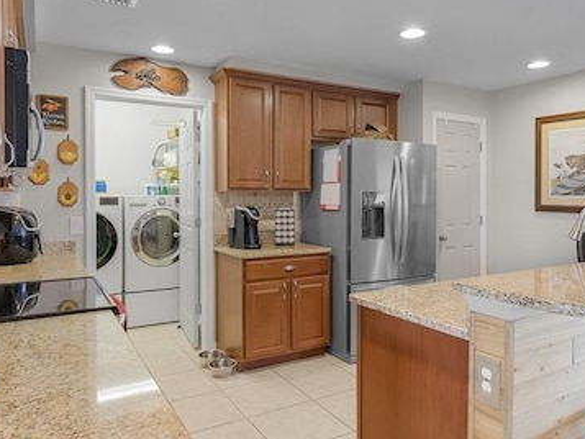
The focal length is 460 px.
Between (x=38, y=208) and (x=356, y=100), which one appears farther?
(x=356, y=100)

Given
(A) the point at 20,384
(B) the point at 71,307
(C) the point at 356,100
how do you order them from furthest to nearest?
(C) the point at 356,100
(B) the point at 71,307
(A) the point at 20,384

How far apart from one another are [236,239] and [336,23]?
189 cm

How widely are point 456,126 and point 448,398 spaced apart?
3403mm

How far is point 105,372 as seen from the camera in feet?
3.90

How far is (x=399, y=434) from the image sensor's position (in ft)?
5.83

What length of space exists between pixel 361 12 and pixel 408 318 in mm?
1852

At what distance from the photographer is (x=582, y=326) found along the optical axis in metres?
1.49

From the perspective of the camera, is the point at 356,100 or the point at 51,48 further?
the point at 356,100

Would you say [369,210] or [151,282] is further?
[151,282]

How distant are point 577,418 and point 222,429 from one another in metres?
1.92

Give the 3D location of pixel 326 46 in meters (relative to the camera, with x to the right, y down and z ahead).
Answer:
(0.26, -1.28, 3.28)

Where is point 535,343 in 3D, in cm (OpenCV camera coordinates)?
(73, 37, 137)

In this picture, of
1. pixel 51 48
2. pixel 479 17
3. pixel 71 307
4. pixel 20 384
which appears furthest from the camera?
pixel 51 48

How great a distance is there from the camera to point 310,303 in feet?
12.4

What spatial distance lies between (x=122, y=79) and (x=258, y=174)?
126 cm

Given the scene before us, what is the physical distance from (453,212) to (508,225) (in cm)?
57

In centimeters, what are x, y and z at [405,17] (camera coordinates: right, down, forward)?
(69, -124, 267)

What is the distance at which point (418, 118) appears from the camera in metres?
4.21

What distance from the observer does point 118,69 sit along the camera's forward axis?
3.51 m

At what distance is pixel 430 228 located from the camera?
403cm

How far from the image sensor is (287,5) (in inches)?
100

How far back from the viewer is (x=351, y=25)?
2.83 metres
